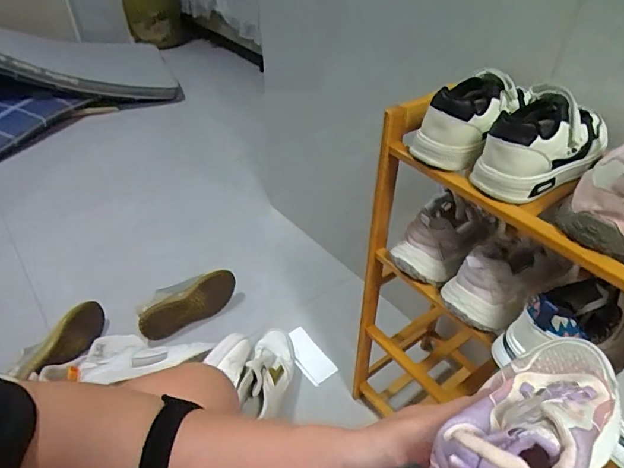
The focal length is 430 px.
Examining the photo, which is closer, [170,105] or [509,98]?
[509,98]

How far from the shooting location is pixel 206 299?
1.134 m

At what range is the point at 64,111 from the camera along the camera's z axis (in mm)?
2011

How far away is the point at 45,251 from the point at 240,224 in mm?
692

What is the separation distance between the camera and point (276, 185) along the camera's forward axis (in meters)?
1.525

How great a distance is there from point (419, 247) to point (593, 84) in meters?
0.378

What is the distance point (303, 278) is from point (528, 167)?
901 mm

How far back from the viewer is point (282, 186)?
150.1cm

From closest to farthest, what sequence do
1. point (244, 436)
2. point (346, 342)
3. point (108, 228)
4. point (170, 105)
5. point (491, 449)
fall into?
point (491, 449) → point (244, 436) → point (346, 342) → point (108, 228) → point (170, 105)

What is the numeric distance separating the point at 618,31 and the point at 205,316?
1.030m

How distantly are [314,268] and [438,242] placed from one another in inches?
29.38

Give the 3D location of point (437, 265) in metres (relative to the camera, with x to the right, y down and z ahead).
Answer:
(0.185, 0.047, 0.629)

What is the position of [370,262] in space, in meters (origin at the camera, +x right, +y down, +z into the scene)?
(0.097, 0.047, 0.705)

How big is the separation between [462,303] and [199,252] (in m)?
1.157

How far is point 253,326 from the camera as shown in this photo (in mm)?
1185

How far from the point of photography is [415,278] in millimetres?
615

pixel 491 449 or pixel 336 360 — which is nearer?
pixel 491 449

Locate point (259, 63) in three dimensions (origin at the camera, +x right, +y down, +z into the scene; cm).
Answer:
(-30.7, -101.1, 260.6)

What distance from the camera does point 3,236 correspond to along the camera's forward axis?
1615mm

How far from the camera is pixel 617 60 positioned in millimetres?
629

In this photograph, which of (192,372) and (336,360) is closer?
(192,372)

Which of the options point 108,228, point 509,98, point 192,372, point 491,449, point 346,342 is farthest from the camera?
point 108,228

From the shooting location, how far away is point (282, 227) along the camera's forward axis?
1484 mm
